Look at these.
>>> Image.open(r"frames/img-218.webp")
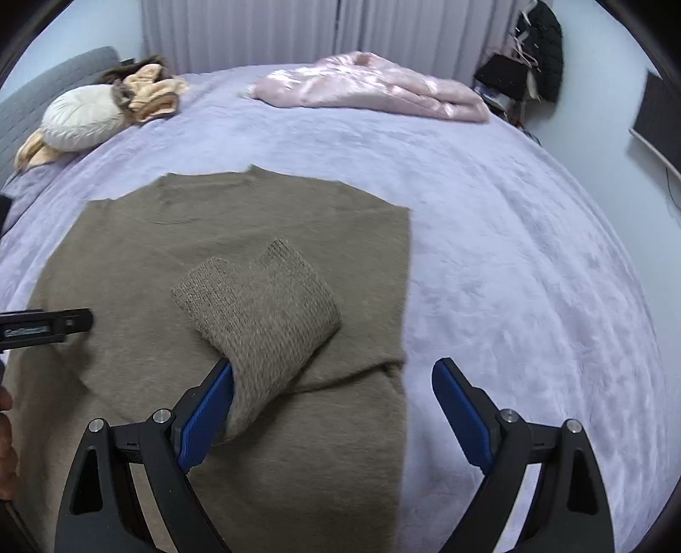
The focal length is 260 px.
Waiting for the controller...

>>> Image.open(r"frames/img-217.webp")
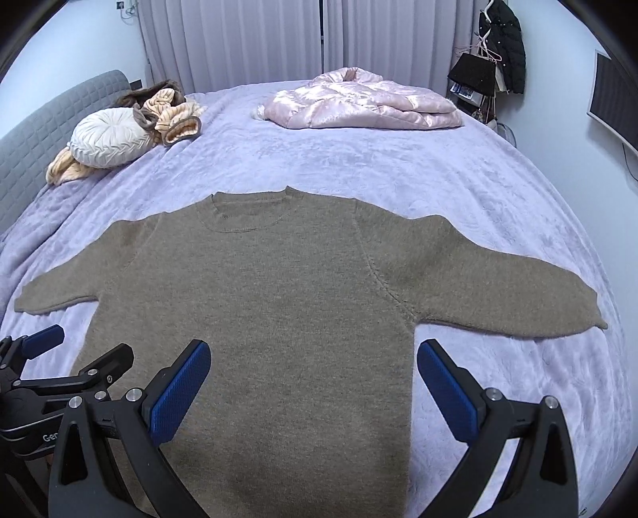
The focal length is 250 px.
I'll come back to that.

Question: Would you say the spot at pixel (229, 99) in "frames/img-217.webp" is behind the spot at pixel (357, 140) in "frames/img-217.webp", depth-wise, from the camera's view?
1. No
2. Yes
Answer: 2.

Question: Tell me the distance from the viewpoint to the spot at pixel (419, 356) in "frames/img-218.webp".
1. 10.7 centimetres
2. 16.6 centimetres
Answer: 2.

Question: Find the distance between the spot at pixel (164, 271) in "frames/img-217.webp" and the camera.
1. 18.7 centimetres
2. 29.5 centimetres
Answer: 2.

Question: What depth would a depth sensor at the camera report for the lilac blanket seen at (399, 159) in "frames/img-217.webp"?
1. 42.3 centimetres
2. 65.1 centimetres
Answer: 1.

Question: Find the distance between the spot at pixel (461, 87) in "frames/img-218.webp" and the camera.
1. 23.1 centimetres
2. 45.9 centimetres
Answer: 2.

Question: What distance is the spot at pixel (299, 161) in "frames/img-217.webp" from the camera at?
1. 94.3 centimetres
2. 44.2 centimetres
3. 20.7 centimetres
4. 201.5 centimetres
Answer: 2.

